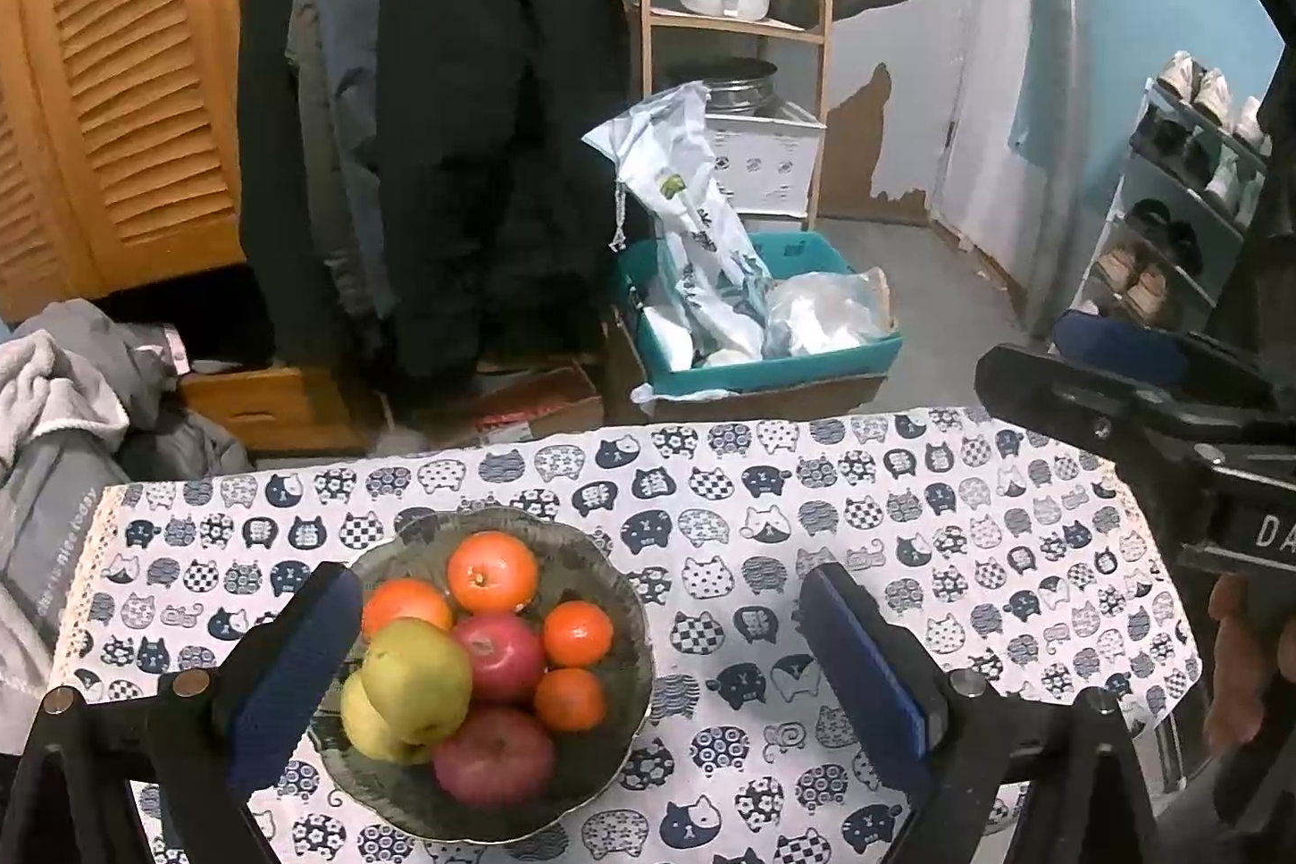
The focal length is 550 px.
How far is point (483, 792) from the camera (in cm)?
25.0
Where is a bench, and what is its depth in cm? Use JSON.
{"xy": [984, 523], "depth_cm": 42.9}
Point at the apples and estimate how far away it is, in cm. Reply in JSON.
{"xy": [497, 657], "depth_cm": 31.8}
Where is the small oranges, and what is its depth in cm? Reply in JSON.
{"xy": [578, 632], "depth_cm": 33.5}
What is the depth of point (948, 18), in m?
1.12
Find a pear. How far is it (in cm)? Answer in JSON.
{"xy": [417, 679], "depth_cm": 25.8}
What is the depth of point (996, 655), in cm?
33.3
